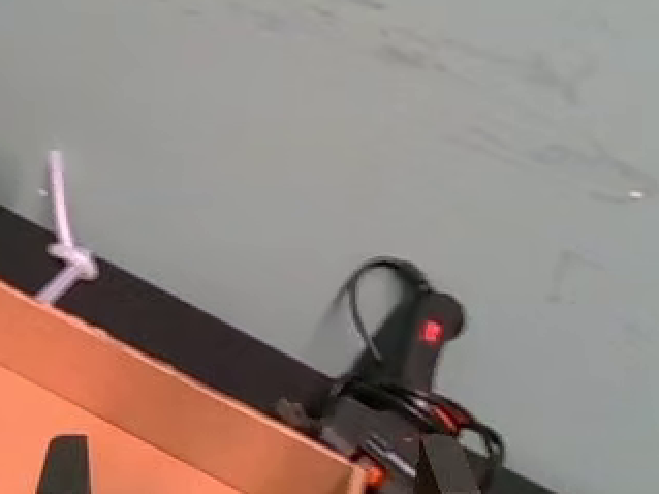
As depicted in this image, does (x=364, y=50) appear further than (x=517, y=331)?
No

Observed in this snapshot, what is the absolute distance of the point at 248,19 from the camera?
1.201 ft

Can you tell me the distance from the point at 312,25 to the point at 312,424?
174 millimetres

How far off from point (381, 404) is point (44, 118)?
22.2 centimetres

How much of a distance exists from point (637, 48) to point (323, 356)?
0.682 ft

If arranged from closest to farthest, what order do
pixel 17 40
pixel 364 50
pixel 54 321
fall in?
pixel 54 321 < pixel 364 50 < pixel 17 40

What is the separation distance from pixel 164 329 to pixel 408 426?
0.426 feet

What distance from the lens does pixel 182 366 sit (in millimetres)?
384

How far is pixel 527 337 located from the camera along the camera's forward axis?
410 millimetres

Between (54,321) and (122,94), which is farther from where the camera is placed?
(122,94)

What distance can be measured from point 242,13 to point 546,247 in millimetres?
176

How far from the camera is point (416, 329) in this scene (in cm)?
37.6

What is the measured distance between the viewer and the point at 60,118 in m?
0.405

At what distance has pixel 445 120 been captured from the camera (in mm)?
371

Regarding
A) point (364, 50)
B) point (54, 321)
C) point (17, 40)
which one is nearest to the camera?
point (54, 321)

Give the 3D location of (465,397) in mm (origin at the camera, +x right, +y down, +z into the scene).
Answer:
(68, 77, 429)

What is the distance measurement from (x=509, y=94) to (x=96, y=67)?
0.195 meters

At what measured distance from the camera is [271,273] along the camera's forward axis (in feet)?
1.371

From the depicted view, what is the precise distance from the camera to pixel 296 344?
432 mm

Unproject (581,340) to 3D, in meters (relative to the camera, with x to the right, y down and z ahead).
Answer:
(0.118, 0.044, 0.405)

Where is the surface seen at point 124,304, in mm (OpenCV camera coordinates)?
(-103, 29, 403)

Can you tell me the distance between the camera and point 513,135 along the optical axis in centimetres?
36.9

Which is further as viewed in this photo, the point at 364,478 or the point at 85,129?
the point at 85,129
